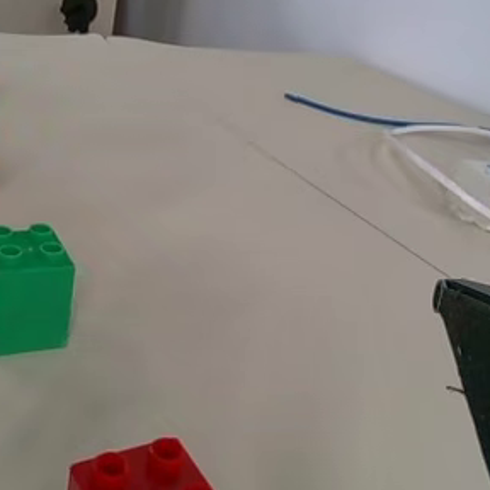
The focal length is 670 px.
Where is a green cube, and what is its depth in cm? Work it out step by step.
Position in the image: (24, 264)
Edge pixels: (23, 230), (28, 351)
Size in the image = sqrt((28 - 23)**2 + (351 - 230)**2) = 121 px
Real size ~ 4.8 cm
Depth = focal length * real size / size in the image = 670 * 4.8 / 121 = 26.6 cm
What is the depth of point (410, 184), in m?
0.52
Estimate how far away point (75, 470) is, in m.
0.17
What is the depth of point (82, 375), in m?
0.26
